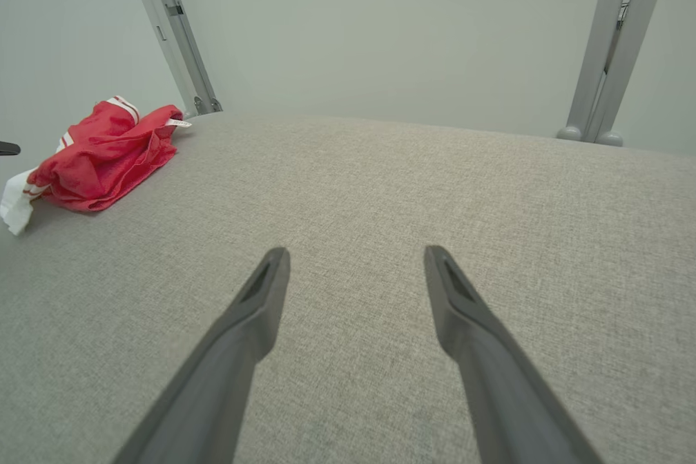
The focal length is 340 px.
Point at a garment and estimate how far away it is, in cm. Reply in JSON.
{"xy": [114, 146], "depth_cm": 37.0}
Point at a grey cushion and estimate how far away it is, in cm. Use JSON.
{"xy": [615, 243], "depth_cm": 21.2}
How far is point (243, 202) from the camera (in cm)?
30.9
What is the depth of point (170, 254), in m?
0.270
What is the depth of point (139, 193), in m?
0.357
